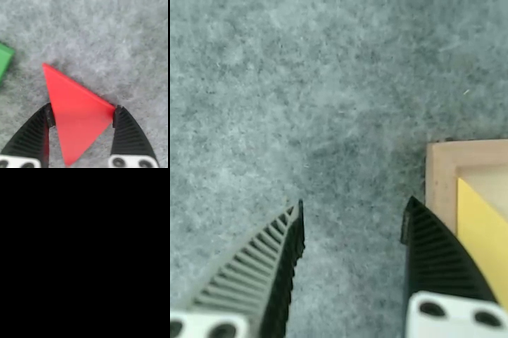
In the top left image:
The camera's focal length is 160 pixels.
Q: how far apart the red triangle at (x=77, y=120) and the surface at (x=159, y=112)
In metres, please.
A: 0.069
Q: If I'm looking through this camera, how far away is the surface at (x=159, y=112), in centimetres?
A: 13.0
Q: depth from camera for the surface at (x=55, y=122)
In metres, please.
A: 0.113
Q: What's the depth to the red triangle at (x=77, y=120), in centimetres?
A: 11.4
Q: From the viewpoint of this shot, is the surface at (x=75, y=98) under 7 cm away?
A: No.
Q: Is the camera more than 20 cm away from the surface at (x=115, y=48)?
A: No.
